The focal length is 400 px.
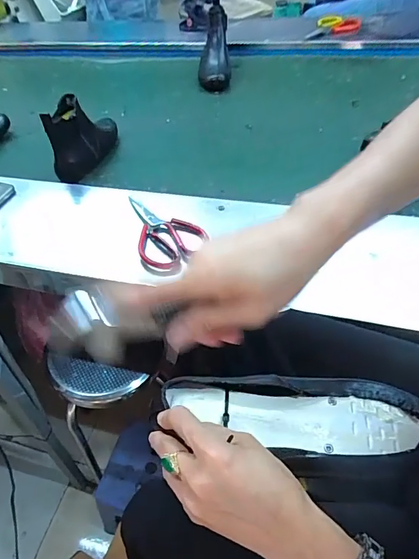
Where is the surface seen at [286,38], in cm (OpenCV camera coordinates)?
(20.7, -67.7, 130.5)

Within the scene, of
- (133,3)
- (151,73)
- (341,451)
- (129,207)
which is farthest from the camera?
(133,3)

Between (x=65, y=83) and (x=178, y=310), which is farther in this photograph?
(x=65, y=83)

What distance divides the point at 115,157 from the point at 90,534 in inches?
40.27

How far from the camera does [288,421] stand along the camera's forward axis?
0.31 meters

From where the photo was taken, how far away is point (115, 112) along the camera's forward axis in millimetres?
1059

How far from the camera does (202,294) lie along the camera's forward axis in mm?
261

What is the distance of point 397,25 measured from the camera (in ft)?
4.55

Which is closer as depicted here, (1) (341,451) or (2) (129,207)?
(1) (341,451)

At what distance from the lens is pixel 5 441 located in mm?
1126

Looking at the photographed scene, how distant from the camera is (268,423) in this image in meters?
0.31

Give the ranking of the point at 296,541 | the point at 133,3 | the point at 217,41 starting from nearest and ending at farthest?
the point at 296,541
the point at 217,41
the point at 133,3

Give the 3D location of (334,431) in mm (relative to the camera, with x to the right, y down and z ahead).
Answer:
(95, 118, 302)

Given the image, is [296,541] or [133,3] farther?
[133,3]

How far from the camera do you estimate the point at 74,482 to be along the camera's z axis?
107.3cm

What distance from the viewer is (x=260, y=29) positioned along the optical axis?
136.3 centimetres

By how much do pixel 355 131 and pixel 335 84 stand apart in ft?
0.87

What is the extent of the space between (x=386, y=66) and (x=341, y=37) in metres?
0.19

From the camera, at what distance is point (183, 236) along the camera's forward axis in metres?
0.73

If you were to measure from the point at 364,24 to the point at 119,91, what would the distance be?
738mm

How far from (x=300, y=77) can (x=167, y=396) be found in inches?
41.33

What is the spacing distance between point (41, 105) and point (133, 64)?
17.91 inches

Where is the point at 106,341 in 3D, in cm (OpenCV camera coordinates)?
(-6.9, 4.3, 25.5)
